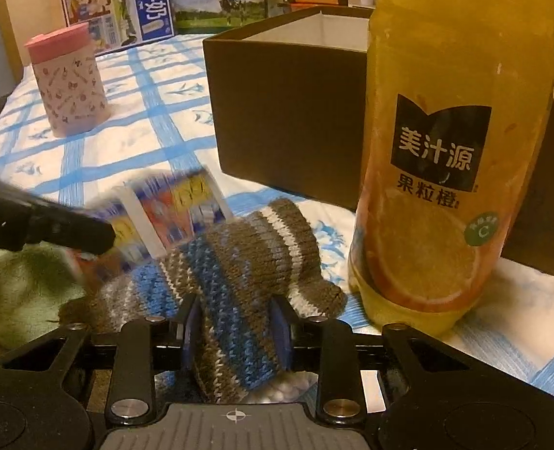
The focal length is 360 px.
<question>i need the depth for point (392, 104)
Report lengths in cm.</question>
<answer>12.7 cm</answer>
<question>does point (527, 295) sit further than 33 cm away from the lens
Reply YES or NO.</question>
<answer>NO</answer>
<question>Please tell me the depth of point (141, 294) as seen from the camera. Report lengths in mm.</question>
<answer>154 mm</answer>
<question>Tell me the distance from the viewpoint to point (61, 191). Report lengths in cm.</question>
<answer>29.7 cm</answer>
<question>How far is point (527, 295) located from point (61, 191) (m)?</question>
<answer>0.392 m</answer>
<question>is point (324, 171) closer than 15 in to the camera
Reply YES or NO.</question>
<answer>YES</answer>
